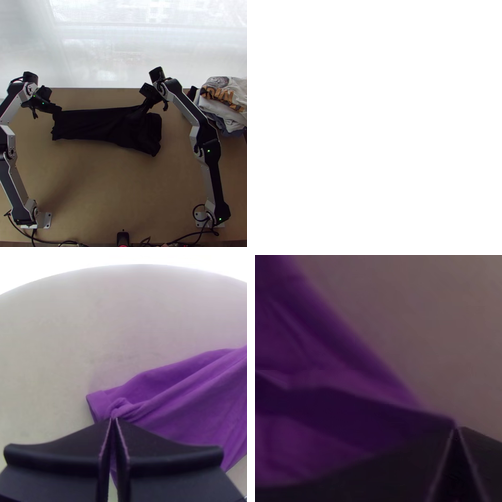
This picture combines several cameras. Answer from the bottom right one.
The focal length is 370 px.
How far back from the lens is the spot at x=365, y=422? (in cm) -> Around 15.4cm.
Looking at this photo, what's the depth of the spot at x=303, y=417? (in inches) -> Around 6.4in.
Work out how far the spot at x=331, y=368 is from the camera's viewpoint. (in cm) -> Around 16.2cm.
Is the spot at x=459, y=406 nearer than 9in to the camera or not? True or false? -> True.
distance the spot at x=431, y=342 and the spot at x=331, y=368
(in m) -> Around 0.049m.
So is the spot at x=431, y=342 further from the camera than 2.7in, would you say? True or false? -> True.
